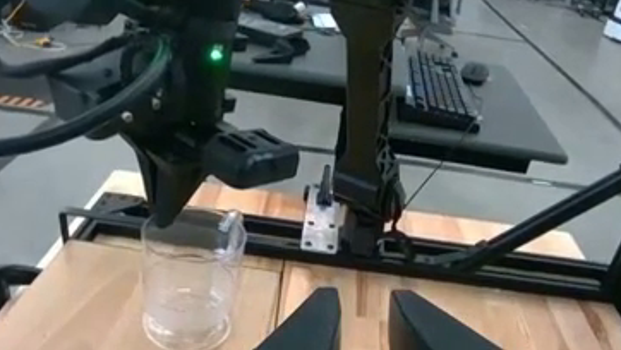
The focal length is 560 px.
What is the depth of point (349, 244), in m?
0.764
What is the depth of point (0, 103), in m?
2.872
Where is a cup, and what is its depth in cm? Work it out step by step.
Location: (194, 249)
Endpoints: (141, 279), (237, 282)
Apparent size = sqrt((237 - 141)^2 + (282 - 279)^2) = 96 px
Actual size: about 7.3 cm
Distance = focal length * actual size / apparent size = 560 * 7.3 / 96 = 42.6 cm
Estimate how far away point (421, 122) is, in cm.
110.7
